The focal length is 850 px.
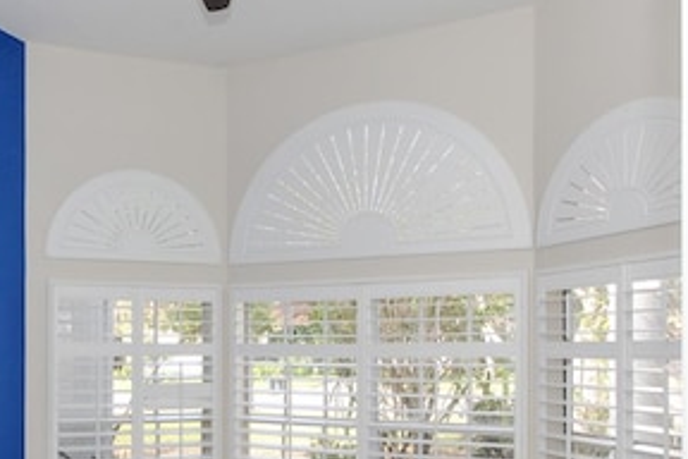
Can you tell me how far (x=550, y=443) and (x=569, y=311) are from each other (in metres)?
0.60

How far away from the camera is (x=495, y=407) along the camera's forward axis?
13.4 feet

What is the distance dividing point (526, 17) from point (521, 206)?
878 millimetres

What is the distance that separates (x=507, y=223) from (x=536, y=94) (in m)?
0.61

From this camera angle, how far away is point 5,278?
4123 mm

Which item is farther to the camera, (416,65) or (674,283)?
(416,65)

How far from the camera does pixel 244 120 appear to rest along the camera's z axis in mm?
4865

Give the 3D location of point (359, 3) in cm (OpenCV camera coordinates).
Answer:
(5, -103, 413)

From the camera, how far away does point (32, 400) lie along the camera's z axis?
4181 millimetres

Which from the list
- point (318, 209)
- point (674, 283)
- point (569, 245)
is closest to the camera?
point (674, 283)

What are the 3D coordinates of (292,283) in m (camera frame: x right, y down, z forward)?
(-0.28, 0.30, 4.62)

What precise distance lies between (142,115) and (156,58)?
1.06 feet

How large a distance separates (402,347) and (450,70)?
1.38 m

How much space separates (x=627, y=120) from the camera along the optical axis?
3618mm

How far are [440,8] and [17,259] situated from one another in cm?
241

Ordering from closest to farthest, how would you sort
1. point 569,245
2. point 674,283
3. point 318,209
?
point 674,283 < point 569,245 < point 318,209

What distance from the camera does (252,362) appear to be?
4645 mm

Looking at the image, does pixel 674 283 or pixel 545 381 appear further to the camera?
pixel 545 381

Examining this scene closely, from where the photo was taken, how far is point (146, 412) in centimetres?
440

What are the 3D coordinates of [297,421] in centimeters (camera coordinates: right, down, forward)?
(-25, 103, 445)

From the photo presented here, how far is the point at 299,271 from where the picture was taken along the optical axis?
15.2 feet

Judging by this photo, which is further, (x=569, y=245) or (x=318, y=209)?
(x=318, y=209)

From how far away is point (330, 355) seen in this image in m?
4.46
